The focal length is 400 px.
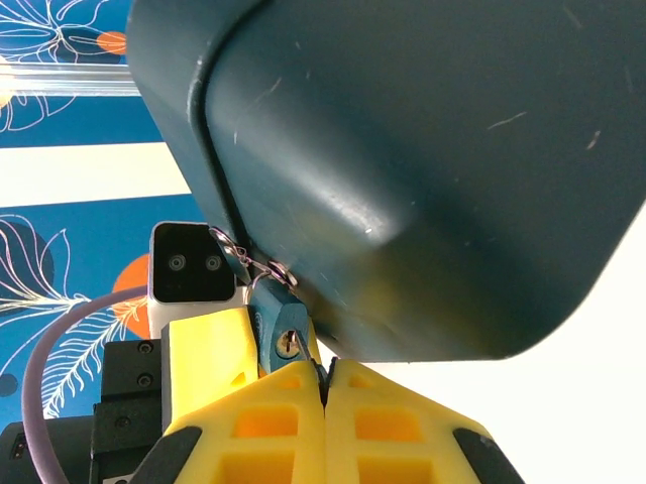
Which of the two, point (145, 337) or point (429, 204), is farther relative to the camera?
point (145, 337)

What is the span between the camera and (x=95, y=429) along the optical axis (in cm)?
15.5

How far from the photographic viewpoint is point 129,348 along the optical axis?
173 mm

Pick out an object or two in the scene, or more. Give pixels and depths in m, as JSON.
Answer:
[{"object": "tiny teal padlock", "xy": [271, 316], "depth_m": 0.108}, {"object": "dark printed box", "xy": [404, 151], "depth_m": 0.051}, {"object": "thin metal key", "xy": [303, 346], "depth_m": 0.115}]

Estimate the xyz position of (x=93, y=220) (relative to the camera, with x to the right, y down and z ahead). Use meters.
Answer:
(-0.409, -0.037, 0.710)

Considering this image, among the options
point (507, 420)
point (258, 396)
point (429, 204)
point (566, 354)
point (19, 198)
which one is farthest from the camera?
point (19, 198)

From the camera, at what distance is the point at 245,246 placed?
0.121 meters

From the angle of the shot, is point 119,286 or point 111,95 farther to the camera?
point 111,95

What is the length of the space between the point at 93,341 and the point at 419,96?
766 mm

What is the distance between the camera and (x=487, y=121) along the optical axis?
5.2 cm

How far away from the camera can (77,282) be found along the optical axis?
0.685 m

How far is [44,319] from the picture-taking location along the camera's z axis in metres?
0.661

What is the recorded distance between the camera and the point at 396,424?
0.073 m

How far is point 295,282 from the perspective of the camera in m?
0.106

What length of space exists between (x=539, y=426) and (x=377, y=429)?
0.177 metres

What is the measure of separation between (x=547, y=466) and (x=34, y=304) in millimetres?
755

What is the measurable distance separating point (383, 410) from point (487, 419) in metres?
0.210

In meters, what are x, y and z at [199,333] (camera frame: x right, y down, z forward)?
(-0.038, 0.029, 0.123)
